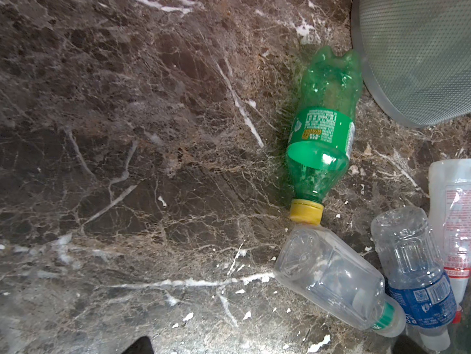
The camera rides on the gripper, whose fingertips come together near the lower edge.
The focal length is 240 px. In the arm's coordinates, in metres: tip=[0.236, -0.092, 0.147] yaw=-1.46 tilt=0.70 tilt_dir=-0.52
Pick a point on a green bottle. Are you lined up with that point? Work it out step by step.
Green bottle: pixel (325, 127)
Where the gripper would land if lowered vertically: (199, 283)
Gap right in the image ≈ 0.094 m
Gap up in the image ≈ 0.126 m
Image right, in the arm's axes = (cos(yaw), sin(yaw)) = (cos(-1.46), sin(-1.46)) = (0.111, -0.994)
Image up, in the arm's axes = (-sin(yaw), cos(yaw)) = (0.994, 0.111)
Move = gap right · image right + gap up · image up = 0.094 · (0.111, -0.994) + 0.126 · (0.994, 0.111) = (0.136, -0.079) m
Goal = tip + move = (0.236, -0.092) + (0.136, -0.079) = (0.372, -0.171) m
Length of the move = √(0.136² + (-0.079)²) = 0.157 m
Lined up (within 0.02 m)? 0.157 ≥ 0.02, so no
